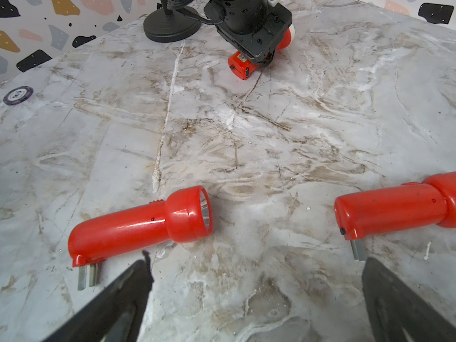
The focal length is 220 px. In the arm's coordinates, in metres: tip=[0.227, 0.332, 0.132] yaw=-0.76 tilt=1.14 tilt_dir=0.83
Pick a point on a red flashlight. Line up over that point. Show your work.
Red flashlight: at (449, 200)
Where the gripper would land: (264, 301)
Error right in the picture ≈ 0.161 m
Error up in the picture ≈ 0.063 m
Picture right, in the arm's axes = (cos(yaw), sin(yaw)) = (cos(-0.76), sin(-0.76)) = (0.725, -0.689)
Picture up, in the arm's axes = (-sin(yaw), cos(yaw)) = (0.689, 0.725)
Move = error right × picture right + error up × picture up = 0.161 × (0.725, -0.689) + 0.063 × (0.689, 0.725) = (0.160, -0.065) m
Target = tip + move = (0.227, 0.332) + (0.160, -0.065) = (0.387, 0.267) m
Distance to move = √(0.160² + (-0.065)²) = 0.173 m
Lined up before the move (within 0.02 m)? 0.173 ≥ 0.02, so no
